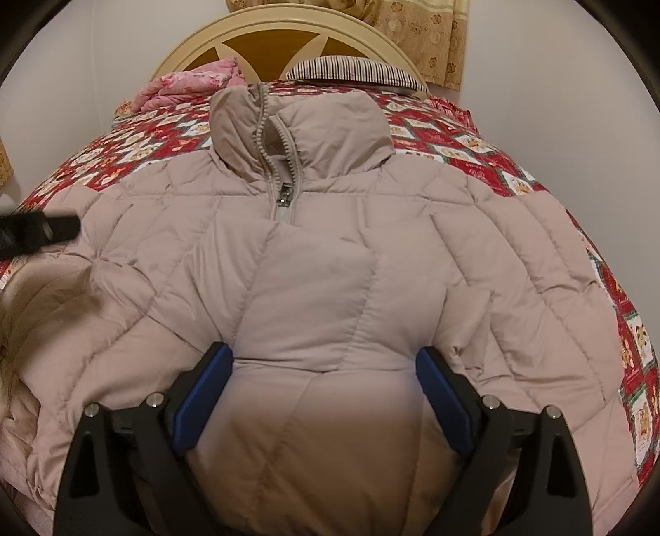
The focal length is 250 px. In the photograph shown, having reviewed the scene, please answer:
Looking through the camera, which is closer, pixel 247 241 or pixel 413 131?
pixel 247 241

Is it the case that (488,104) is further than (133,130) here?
Yes

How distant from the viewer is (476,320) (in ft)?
0.323

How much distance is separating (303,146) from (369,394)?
0.186 meters

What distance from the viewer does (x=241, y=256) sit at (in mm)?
126

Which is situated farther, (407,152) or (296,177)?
(407,152)

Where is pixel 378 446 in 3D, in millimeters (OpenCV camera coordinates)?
(20, 62, 79)

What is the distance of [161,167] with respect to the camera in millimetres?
202

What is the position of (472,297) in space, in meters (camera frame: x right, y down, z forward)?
(0.070, 0.008, 0.105)

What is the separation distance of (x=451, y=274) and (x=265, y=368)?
4.02 inches

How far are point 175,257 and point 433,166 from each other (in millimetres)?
243

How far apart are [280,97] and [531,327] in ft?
0.915

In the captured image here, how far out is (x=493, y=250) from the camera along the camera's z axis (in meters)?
0.125

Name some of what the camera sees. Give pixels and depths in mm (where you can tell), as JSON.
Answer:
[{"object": "striped pillow", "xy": [354, 71], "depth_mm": 825}, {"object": "gold curtain", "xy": [425, 29]}, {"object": "cream headboard", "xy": [288, 24]}, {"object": "beige quilted puffer jacket", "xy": [330, 256], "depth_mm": 119}]

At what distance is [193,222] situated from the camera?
152 millimetres

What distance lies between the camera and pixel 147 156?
30.3cm

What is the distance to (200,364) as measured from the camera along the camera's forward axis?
8.6 cm

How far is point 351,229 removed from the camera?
0.152 metres
